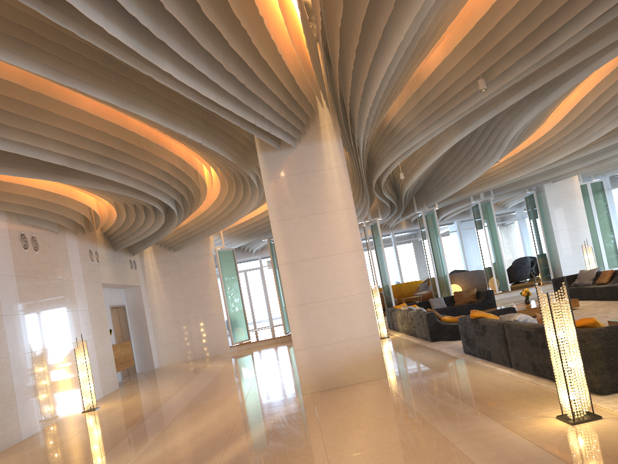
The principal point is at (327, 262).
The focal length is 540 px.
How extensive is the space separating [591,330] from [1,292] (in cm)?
835

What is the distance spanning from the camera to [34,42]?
4.13 meters

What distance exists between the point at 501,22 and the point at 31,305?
8.58m

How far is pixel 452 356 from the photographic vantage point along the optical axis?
844 centimetres

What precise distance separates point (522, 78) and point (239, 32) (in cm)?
352

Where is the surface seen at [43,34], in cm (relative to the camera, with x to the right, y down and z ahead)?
(-222, -178, 417)

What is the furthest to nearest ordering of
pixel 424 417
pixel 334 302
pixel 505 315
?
pixel 334 302, pixel 505 315, pixel 424 417

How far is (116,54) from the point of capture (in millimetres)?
4218

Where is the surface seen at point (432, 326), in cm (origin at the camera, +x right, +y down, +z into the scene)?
(203, 123, 1035)

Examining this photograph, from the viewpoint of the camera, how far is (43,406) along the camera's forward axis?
9098 mm

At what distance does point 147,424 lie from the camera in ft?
24.9

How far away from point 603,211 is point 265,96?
1618 cm

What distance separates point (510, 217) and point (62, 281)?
2085cm

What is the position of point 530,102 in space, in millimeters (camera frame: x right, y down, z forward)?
(3194, -2527, 8435)

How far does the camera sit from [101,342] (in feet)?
40.5

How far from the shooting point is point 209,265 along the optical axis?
57.0 feet

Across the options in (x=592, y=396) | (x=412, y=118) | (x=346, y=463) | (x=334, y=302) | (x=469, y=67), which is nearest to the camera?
(x=346, y=463)

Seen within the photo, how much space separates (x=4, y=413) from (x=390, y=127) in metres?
7.46

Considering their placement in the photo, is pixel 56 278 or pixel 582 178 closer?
pixel 56 278

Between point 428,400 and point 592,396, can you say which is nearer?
point 592,396

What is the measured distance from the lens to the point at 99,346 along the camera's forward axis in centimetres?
1223

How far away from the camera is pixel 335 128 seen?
7872 mm

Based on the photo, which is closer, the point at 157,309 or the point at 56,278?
the point at 56,278
